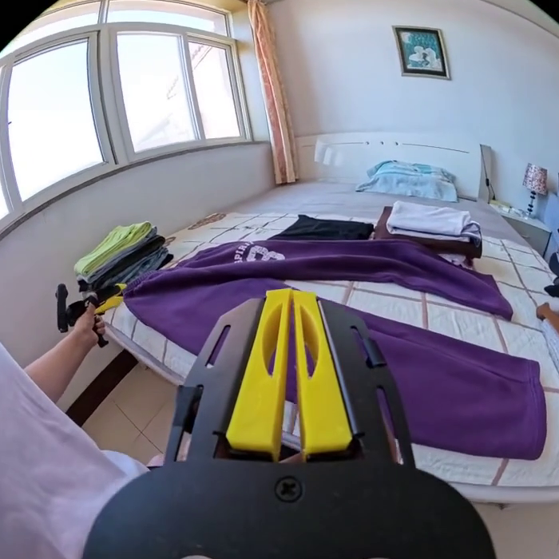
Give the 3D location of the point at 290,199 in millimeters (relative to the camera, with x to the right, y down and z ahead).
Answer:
(73, -592, 1619)

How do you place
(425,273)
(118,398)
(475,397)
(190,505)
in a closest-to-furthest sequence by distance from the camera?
(190,505) → (475,397) → (425,273) → (118,398)

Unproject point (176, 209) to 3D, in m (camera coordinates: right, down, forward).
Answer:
(-0.670, -0.473, 1.373)

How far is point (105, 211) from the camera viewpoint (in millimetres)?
994

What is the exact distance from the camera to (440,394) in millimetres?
250

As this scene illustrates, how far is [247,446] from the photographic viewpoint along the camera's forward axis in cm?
5.3

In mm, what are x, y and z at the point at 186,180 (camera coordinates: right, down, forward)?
(-623, -687, 1401)

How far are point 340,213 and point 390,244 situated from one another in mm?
615

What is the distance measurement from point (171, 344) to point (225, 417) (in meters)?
0.515

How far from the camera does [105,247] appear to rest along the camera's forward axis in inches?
29.67

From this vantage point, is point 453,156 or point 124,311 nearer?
point 124,311

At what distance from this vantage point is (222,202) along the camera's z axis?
1693 millimetres

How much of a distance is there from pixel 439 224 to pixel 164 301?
0.802 m

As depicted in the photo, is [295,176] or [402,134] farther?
[295,176]

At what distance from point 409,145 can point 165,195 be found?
2.043 meters

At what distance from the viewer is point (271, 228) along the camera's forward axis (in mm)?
1046

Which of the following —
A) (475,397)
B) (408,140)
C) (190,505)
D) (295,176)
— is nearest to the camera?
(190,505)

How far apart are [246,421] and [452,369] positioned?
371 millimetres

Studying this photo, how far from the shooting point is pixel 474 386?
23.6 centimetres

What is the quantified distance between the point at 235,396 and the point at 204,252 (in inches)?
32.62

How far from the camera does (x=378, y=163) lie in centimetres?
190.8

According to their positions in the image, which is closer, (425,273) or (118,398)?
(425,273)

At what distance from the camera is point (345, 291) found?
1.703 feet
